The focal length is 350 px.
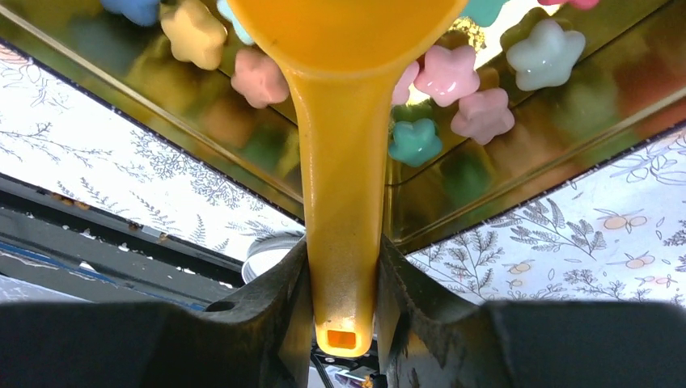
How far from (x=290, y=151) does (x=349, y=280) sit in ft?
0.223

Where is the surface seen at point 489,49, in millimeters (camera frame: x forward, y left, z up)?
(131, -54, 56)

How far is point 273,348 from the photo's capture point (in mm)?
65

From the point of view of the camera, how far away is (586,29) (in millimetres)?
122

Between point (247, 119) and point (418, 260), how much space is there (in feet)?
0.501

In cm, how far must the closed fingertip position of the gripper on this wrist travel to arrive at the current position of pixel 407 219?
3.1

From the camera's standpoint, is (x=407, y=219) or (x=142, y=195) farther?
(x=142, y=195)

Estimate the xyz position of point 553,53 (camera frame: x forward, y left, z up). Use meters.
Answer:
(0.118, -0.071, 0.049)

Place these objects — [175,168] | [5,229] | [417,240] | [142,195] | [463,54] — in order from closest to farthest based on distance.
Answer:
[463,54] < [417,240] < [175,168] < [142,195] < [5,229]

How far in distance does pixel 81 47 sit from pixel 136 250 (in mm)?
202

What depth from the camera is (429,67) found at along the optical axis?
12.6 centimetres

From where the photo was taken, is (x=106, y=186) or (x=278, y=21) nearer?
(x=278, y=21)

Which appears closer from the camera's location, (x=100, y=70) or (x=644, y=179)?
(x=100, y=70)

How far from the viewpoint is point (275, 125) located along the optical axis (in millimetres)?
151

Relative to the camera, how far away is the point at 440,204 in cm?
15.0

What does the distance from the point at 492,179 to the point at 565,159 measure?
0.026 m

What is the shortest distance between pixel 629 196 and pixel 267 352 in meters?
0.203

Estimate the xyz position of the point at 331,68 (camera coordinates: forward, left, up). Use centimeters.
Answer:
(7.3, 0.3, 2.7)

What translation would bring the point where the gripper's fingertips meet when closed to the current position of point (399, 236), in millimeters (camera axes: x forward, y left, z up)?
(9, -25, 1)

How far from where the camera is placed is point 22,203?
252mm

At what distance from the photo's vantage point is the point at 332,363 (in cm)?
37.6

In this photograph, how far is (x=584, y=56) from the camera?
12.8 centimetres

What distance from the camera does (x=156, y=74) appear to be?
0.124 metres

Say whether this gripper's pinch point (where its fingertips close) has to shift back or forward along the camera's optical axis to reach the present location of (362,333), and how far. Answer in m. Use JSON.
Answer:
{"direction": "back", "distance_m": 0.028}

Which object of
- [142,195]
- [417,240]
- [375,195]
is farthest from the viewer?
[142,195]

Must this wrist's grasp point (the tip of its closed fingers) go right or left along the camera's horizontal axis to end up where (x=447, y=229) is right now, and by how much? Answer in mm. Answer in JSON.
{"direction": "right", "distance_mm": 43}

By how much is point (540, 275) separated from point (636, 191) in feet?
0.274
